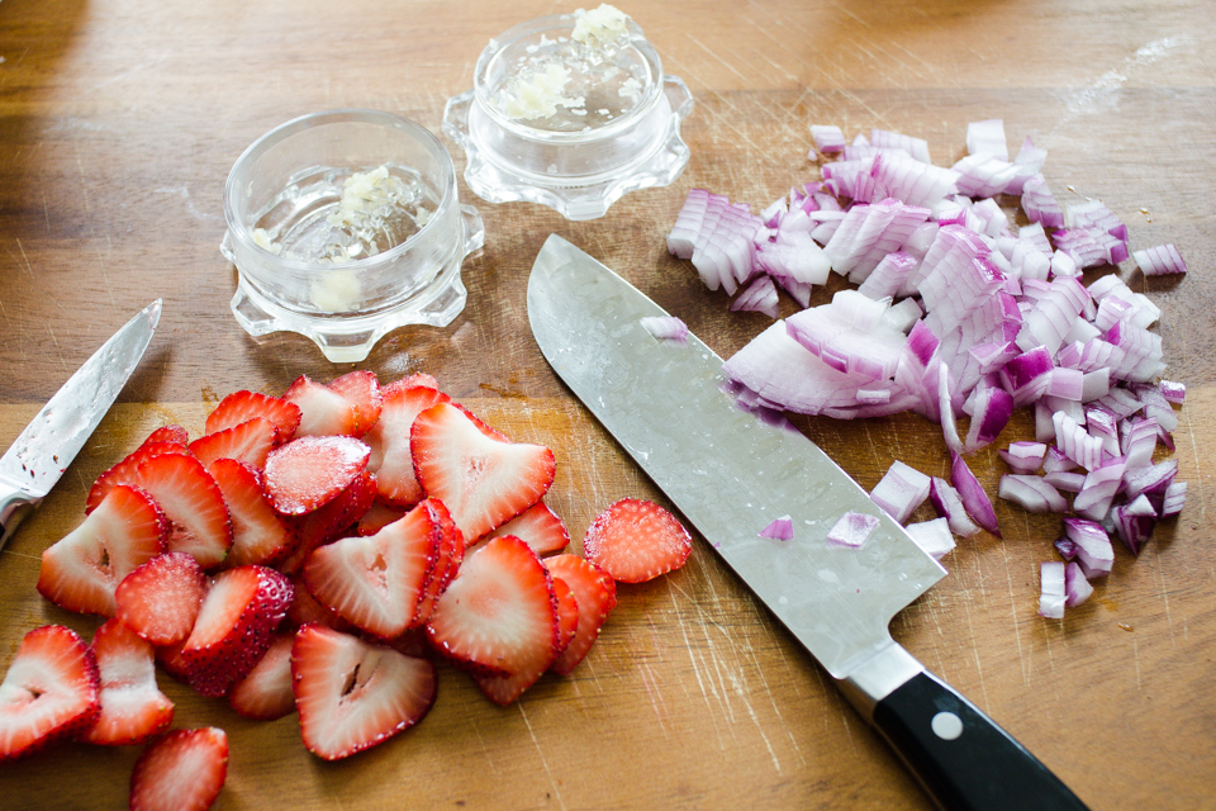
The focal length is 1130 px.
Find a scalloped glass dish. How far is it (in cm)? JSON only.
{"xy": [347, 232], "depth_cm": 37.8}
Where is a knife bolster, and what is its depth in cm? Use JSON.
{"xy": [879, 678], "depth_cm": 28.4}
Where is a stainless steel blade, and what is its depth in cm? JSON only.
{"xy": [726, 464], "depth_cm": 32.6}
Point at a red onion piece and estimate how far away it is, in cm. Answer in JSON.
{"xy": [973, 494], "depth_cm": 32.7}
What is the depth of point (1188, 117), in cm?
41.9
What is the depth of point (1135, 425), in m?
0.338
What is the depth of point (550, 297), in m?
0.362
